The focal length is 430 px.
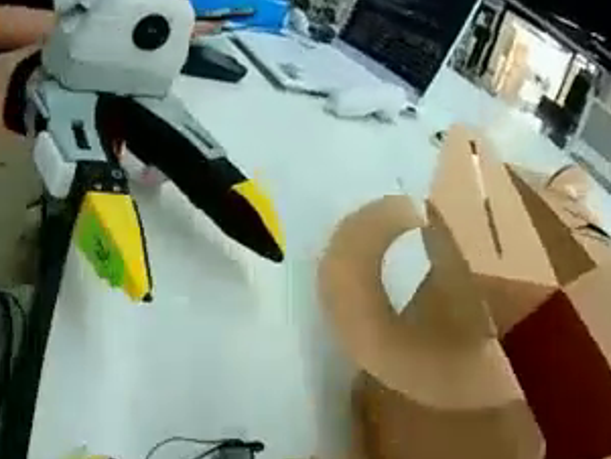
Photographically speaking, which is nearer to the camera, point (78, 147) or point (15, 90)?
point (78, 147)

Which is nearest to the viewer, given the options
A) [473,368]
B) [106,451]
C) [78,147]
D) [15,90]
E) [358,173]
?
[473,368]

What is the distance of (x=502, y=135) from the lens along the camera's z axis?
2.829 feet

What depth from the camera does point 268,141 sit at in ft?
1.379

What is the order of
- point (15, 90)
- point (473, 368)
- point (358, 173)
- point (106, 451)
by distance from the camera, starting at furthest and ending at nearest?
point (358, 173), point (15, 90), point (106, 451), point (473, 368)

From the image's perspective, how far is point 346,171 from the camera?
414 mm

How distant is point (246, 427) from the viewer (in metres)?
0.174

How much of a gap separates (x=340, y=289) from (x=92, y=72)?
7.14 inches

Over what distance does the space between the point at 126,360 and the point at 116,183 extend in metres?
0.082

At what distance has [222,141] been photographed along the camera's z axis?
0.389m

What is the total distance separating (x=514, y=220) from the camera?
0.209 meters

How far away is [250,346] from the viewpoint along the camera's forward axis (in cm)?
21.2

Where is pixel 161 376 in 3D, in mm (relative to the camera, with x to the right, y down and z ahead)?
(-64, 68, 179)

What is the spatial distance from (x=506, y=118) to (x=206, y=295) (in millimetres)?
1112

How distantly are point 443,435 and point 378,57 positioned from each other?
0.741 m

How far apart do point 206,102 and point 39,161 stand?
30.8 cm

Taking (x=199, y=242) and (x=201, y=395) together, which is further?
(x=199, y=242)

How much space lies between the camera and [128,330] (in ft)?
0.635

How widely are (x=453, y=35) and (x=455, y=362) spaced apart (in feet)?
2.151

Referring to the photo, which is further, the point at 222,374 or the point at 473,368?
the point at 222,374

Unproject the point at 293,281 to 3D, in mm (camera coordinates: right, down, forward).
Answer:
(-7, 32, 263)

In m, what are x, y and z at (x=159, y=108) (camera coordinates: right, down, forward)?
(-0.086, -0.075, 0.243)

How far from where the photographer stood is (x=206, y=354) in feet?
0.650
